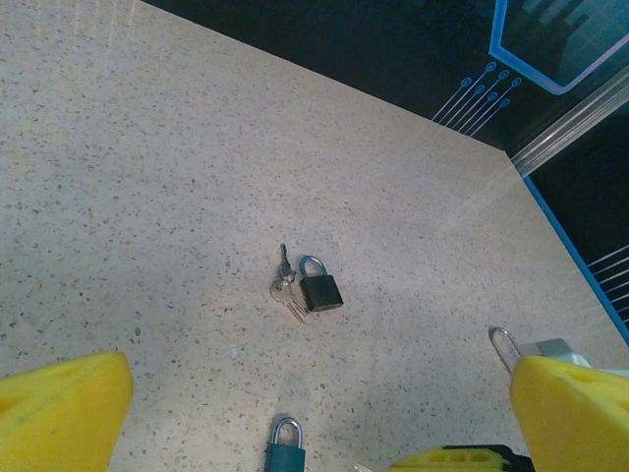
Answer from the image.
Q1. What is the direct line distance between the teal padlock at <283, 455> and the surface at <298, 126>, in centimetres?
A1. 35.4 cm

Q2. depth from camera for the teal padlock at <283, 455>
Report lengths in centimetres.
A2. 23.3 cm

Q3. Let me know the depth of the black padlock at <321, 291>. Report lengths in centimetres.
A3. 32.2 cm

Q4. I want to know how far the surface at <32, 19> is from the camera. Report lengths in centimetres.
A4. 34.4 cm

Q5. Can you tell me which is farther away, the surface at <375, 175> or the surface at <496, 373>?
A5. The surface at <375, 175>

